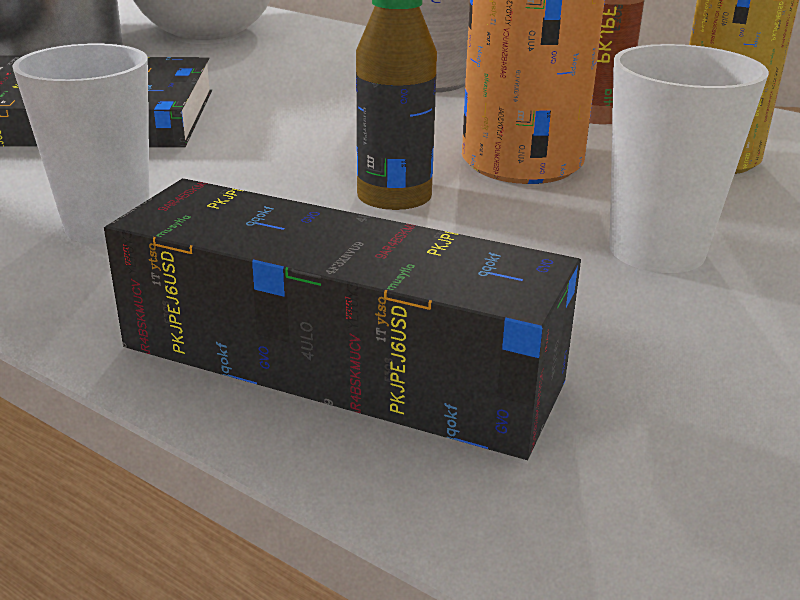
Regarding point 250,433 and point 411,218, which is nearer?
point 250,433

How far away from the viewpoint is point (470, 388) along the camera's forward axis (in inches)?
14.78

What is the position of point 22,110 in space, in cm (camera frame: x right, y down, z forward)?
(-26.7, -13.4, 65.6)

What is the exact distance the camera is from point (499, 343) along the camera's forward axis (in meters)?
0.36

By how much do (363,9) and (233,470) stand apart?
3.11m

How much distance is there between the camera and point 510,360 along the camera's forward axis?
361 mm

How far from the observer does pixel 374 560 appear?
1.099 ft

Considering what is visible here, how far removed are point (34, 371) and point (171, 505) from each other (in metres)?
1.19

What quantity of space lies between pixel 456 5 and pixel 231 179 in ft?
0.84

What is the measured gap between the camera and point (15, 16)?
0.77 metres

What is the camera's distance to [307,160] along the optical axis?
25.83 inches

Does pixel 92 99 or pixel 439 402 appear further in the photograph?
pixel 92 99

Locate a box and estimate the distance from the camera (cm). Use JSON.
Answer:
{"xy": [349, 310], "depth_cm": 38.1}

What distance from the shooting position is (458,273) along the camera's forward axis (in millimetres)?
383

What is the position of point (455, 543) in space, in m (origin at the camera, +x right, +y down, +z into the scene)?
(0.020, 0.090, 0.342)

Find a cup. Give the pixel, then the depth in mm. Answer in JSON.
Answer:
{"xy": [89, 130], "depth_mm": 499}

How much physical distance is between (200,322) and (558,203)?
274 mm

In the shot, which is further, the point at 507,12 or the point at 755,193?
the point at 755,193

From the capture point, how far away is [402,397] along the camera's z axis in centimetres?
39.2
